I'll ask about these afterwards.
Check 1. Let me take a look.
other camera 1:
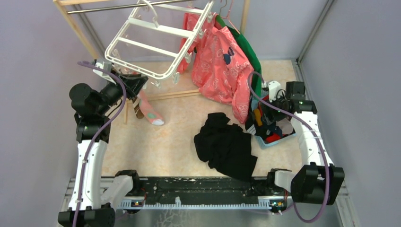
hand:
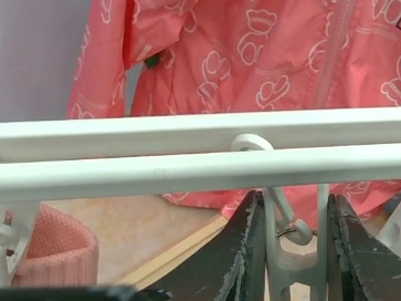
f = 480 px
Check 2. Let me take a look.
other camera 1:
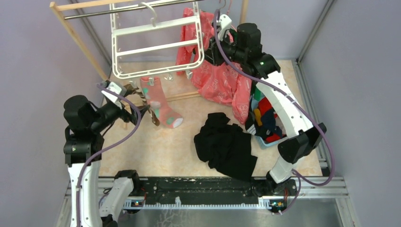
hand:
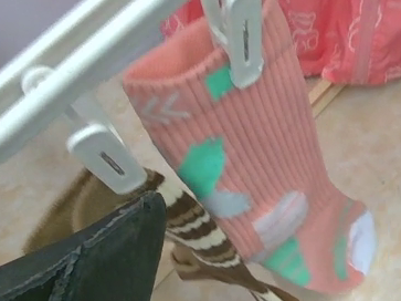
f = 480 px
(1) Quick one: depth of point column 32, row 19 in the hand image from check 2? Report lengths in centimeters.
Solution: 68.2 cm
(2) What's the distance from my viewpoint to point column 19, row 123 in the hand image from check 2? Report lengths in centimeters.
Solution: 15.6 cm
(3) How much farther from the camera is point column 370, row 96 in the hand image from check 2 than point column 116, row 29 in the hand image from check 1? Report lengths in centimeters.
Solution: 8.9 cm
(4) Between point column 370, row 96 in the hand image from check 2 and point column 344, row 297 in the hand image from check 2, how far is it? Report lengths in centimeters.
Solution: 25.4 cm
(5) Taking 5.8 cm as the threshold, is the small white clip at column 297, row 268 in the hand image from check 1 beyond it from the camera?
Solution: yes
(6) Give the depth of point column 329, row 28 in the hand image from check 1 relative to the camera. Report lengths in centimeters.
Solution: 42.7 cm
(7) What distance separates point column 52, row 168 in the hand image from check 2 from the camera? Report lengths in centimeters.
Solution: 68.9 cm
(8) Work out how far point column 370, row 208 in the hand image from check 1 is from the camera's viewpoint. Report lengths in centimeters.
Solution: 57.6 cm
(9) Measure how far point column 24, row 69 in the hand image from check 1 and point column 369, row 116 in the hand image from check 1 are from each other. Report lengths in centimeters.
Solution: 60.7 cm
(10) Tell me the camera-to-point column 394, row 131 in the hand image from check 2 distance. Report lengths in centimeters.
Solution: 54.3 cm
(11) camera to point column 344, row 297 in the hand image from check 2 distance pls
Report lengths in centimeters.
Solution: 46.8 cm
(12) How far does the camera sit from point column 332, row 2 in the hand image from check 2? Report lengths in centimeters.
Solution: 51.4 cm
